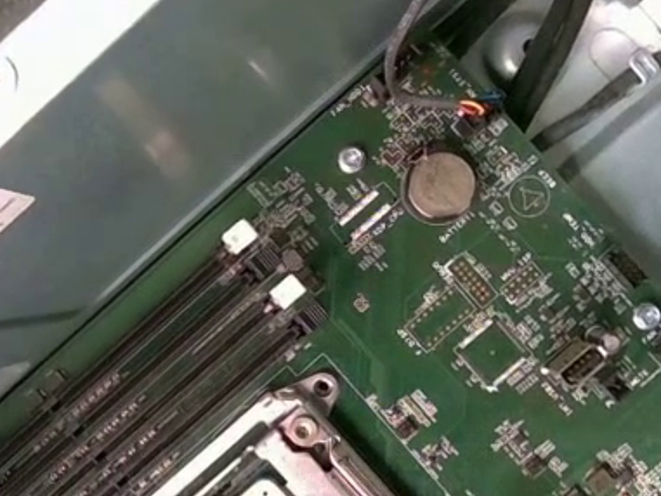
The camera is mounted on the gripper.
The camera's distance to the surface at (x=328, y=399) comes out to 20.7 centimeters.
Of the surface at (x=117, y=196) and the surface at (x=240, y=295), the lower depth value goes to the surface at (x=117, y=196).
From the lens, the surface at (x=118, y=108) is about 10.5 centimeters away.
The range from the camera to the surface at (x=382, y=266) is 21.0 centimeters.
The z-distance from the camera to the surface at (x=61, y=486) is 20.5 centimeters.
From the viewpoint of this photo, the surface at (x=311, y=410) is 20.3 centimeters away.
